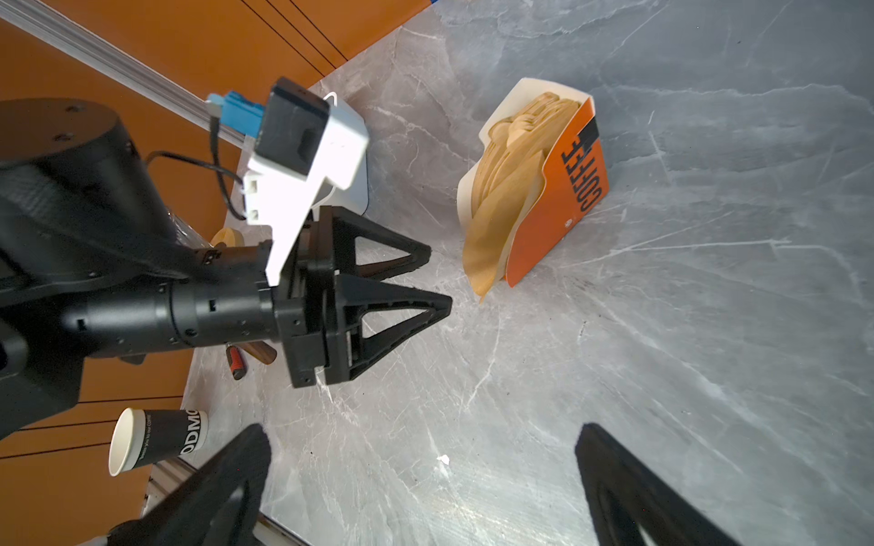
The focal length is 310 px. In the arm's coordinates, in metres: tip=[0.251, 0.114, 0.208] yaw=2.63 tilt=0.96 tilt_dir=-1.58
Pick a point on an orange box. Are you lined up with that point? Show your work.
Orange box: pixel (562, 198)
Where the gripper would land if it went straight down: (562, 399)
Gap right in the image ≈ 0.032 m
Gap up in the image ≈ 0.136 m
Image right, in the arm's axes = (cos(yaw), sin(yaw)) = (cos(2.63), sin(2.63)) = (-0.872, 0.490)
Image up, in the arm's axes = (-sin(yaw), cos(yaw)) = (-0.490, -0.872)
Move = gap right * image right + gap up * image up = 0.032 * (-0.872, 0.490) + 0.136 * (-0.490, -0.872) = (-0.095, -0.103) m
Target = tip + move = (0.251, 0.114) + (-0.095, -0.103) = (0.156, 0.011) m
Distance to move = sqrt((-0.095)^2 + (-0.103)^2) = 0.140 m
Lined up (within 0.02 m)? 0.140 >= 0.02, so no
